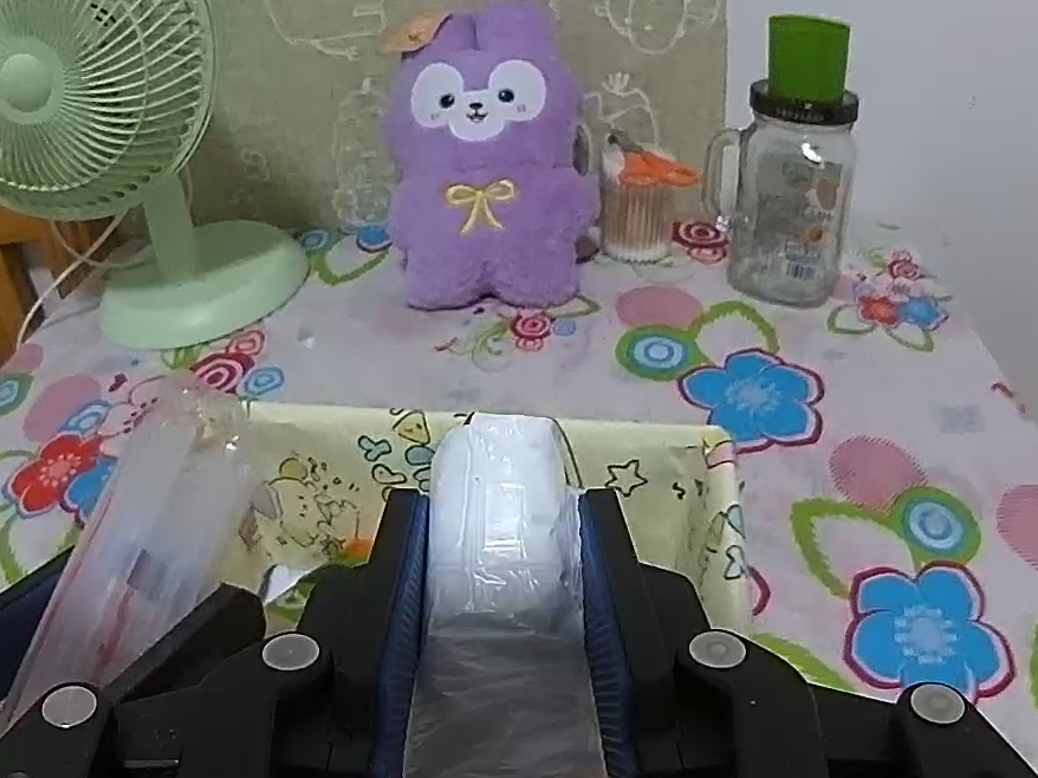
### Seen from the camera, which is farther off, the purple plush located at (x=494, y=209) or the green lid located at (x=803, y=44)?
purple plush

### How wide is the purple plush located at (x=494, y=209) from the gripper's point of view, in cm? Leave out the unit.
11.9

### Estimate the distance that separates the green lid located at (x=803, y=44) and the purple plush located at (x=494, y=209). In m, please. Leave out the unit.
0.219

